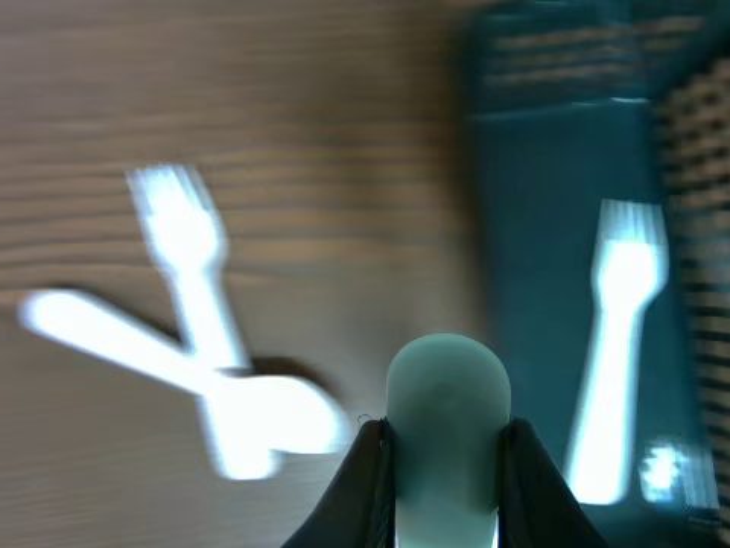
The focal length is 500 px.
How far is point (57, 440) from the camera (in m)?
0.242
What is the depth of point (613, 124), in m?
0.265
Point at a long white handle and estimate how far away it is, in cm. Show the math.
Position in the image: (598, 463)
Edges: (594, 504), (618, 311)
Size in pixels = √((618 - 594)² + (504 - 311)²) = 194 px
Actual size ≈ 10.5 cm
Distance = focal length × actual size / size in pixels = 500 × 10.5 / 194 = 27.1 cm
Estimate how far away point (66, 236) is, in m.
0.243
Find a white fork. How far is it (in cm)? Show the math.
Position in the image: (628, 280)
Edges: (598, 505), (639, 205)
Size in pixels = √((639 - 598)² + (505 - 205)²) = 303 px
Actual size ≈ 16.4 cm
Distance = focal length × actual size / size in pixels = 500 × 16.4 / 303 = 27.1 cm
